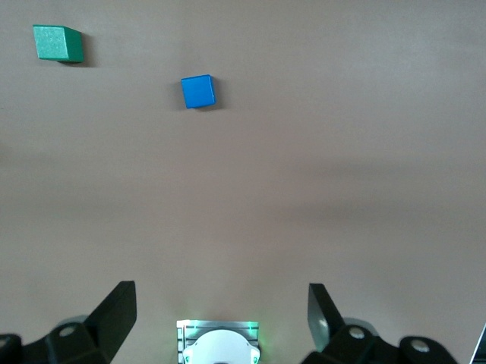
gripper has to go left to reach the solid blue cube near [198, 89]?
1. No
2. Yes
2
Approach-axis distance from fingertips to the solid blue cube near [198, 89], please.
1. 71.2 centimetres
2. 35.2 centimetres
2
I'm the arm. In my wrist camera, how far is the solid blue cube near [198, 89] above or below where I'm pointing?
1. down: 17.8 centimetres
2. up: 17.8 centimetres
2
